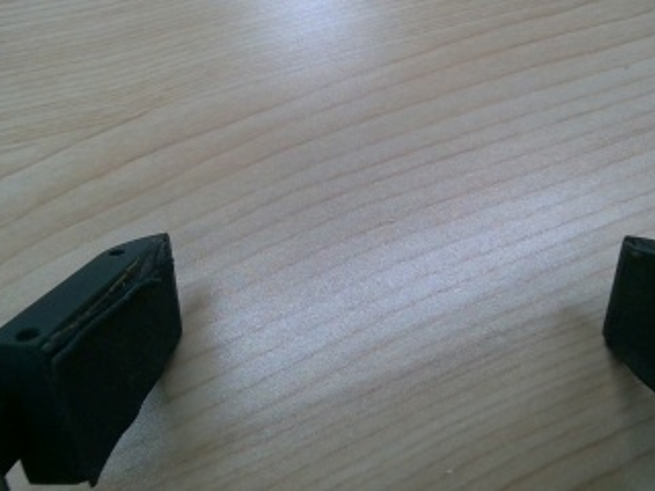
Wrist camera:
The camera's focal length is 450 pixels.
The spot at x=461, y=406 is at a depth of 0.09 m.
Taking depth into account, the spot at x=314, y=113 and the spot at x=488, y=224 are 0.05 m apart.
The depth of the spot at x=430, y=113 is 0.12 m.
Looking through the camera, the spot at x=353, y=260 is about 0.10 m away.
Measured from the camera, the spot at x=299, y=179 is 0.11 m away.
Seen from the camera, the spot at x=488, y=224 lies at a depth of 0.11 m.
The camera sees the spot at x=531, y=318 at a depth of 0.10 m.
